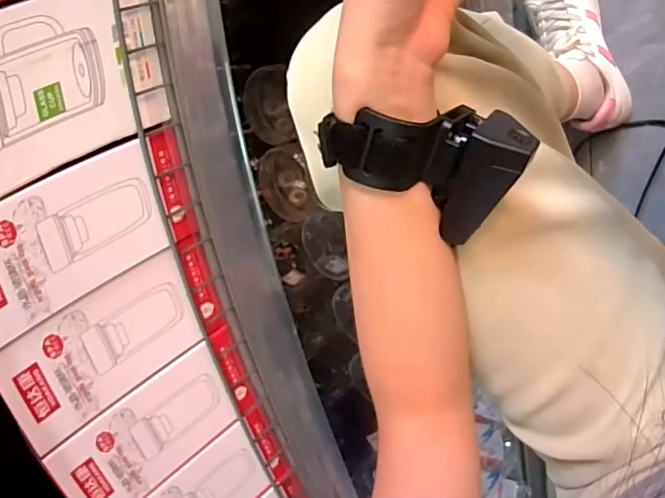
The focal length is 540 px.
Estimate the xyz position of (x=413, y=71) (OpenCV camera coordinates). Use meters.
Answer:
(0.033, -0.080, 0.232)

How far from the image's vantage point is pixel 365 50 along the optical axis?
0.711 ft

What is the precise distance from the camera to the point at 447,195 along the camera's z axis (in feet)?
0.880

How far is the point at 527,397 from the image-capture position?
0.351 metres

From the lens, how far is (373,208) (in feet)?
0.859

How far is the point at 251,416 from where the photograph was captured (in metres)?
0.479

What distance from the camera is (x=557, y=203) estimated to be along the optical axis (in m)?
0.310

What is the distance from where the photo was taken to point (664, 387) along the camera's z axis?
32.9 cm

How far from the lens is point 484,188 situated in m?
0.258

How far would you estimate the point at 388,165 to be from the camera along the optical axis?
0.792 ft
